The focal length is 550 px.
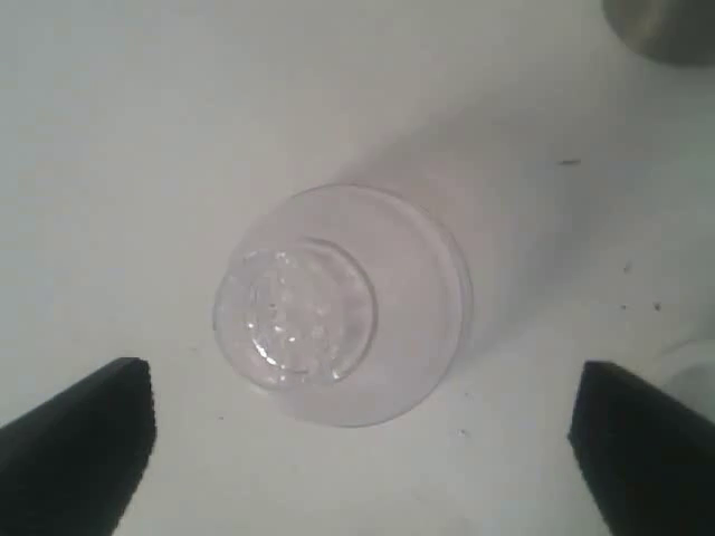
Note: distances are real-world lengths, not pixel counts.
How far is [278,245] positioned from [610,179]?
0.128 metres

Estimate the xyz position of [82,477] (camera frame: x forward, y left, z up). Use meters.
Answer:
(0.091, 0.045, -0.039)

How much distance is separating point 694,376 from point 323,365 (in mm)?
127

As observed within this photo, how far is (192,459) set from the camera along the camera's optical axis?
0.235m

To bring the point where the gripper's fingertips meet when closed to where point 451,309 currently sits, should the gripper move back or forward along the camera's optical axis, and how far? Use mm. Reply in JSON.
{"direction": "forward", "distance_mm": 88}

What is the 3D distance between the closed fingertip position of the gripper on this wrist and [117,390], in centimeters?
4.9

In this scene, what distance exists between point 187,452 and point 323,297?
92 millimetres

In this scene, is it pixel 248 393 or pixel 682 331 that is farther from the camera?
pixel 248 393

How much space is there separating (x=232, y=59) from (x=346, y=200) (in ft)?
0.281

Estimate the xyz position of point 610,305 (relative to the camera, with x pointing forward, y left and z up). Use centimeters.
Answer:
(19.2, -8.8, -2.1)

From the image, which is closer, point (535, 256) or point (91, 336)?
point (535, 256)

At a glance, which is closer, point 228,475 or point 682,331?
point 682,331

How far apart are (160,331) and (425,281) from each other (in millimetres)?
119

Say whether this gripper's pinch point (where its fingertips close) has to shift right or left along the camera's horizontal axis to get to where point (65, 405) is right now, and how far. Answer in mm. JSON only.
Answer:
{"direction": "left", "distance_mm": 50}

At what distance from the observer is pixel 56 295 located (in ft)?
0.865

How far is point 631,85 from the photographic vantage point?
195 mm

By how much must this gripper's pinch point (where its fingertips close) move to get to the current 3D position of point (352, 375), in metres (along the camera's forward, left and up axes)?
(0.094, 0.003, -0.019)

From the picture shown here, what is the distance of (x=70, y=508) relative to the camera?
8.8cm

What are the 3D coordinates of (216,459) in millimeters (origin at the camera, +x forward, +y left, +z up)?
(232, 58, -91)

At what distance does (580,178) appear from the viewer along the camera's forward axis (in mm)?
198

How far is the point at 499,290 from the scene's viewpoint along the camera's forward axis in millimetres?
202

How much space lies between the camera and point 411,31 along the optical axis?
22.2 centimetres

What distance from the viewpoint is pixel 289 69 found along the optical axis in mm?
239

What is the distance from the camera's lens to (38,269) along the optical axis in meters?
0.269

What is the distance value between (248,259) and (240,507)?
0.101 m
